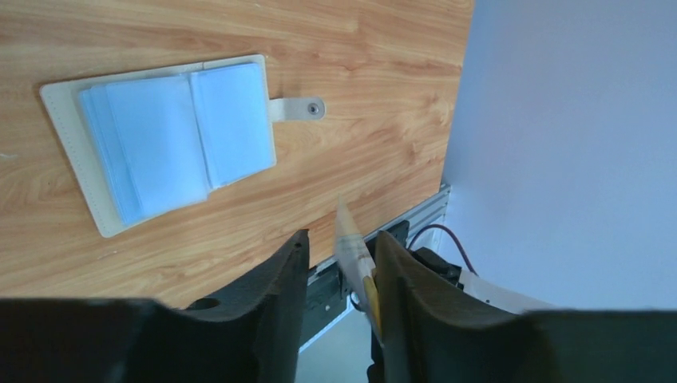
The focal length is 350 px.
Compute the depth of point (120, 32) in camera coordinates. Measure in centimeters. No need to be exact. Don't use digits. Answer: twenty-one centimetres
Please report the distance between the lens and point (135, 163). Measure in centimeters. No need to be exact. Don't use digits. Answer: twenty-four centimetres
Which one's further back, point (57, 210) or point (611, 244)? Answer: point (611, 244)
So how far away from us is point (405, 226) in this picture? Measure in centimeters. No need to be exact. Don't use digits. Answer: sixty-four centimetres
What's the depth to point (93, 84)? Measure in centimeters. No need to be exact. Don't use digits. Answer: twenty-one centimetres
